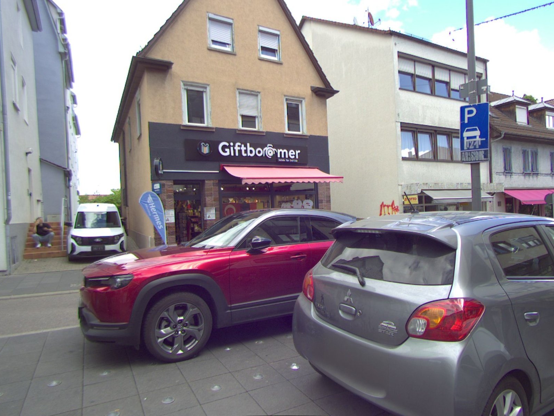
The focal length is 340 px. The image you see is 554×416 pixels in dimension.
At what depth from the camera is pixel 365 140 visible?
18.7 m

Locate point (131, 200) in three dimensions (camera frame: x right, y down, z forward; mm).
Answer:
(-6633, -325, 15789)

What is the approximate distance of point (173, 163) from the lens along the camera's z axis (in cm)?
1157

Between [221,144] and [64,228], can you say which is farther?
[64,228]

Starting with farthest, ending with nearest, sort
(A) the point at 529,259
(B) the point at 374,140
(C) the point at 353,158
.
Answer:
(C) the point at 353,158
(B) the point at 374,140
(A) the point at 529,259

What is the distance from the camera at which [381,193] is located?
1779 cm

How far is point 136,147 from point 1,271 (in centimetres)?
607

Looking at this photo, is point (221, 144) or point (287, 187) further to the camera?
point (287, 187)

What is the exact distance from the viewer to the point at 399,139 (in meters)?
17.8

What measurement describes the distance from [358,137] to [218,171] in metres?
9.92

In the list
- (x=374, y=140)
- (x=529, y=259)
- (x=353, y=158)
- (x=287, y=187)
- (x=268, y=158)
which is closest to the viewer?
(x=529, y=259)

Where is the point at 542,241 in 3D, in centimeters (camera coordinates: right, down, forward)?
(194, 23, 243)

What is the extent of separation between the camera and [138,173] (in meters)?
13.3

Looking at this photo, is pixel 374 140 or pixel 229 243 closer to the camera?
pixel 229 243

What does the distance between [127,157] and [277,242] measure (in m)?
14.5

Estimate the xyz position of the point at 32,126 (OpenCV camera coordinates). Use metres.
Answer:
(-11.27, -3.62, 16.07)

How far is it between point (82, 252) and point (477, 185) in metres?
18.8

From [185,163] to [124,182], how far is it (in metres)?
7.76

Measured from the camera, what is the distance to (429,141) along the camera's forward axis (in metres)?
18.7

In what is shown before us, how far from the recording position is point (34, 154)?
1632 cm

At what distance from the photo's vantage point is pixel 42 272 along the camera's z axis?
9216 millimetres

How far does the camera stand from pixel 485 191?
17771 mm

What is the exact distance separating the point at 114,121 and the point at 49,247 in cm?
773
